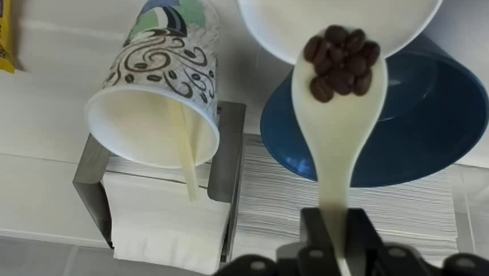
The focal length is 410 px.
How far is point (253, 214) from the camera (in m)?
0.42
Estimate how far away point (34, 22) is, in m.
0.34
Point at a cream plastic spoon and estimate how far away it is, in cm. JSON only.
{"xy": [337, 122], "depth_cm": 17.0}
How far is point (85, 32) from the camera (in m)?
0.35
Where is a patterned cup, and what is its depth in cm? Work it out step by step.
Position in the image: (161, 72)
Edges: (106, 79), (216, 78)
Span in pixels = √((216 − 106)² + (79 − 78)²) = 110 px
Actual span ≈ 7.1 cm
Distance = focal length × actual span / span in pixels = 410 × 7.1 / 110 = 26.5 cm
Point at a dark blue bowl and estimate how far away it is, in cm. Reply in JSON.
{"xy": [430, 126], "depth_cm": 37.2}
